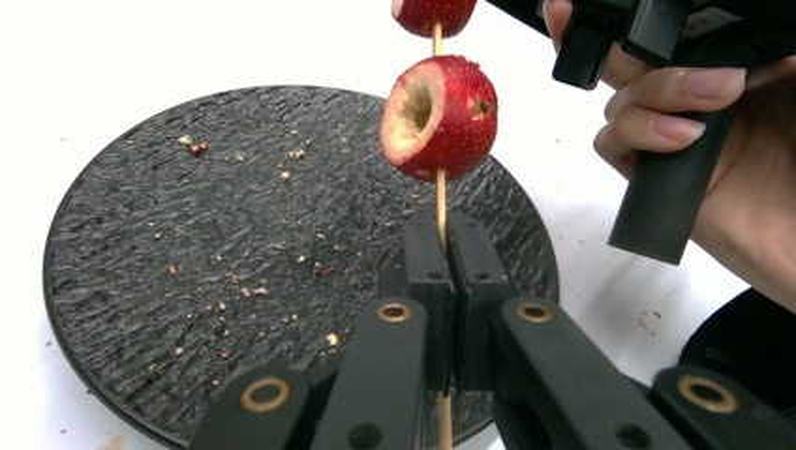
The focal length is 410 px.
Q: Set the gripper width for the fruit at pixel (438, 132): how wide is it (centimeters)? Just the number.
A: 3
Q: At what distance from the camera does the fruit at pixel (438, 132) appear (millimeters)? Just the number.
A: 87
